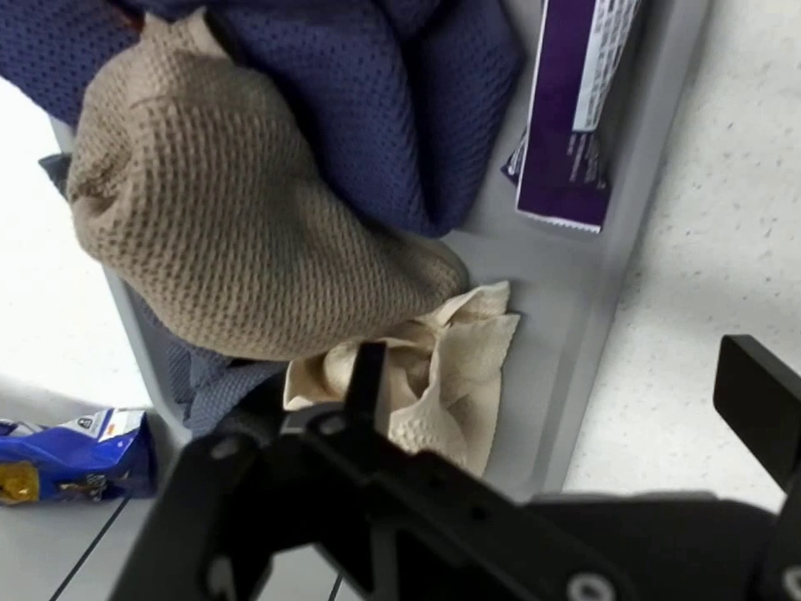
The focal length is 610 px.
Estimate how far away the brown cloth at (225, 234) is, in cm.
25.4
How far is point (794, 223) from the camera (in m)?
0.28
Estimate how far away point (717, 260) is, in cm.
29.5
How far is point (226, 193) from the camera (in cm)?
23.2
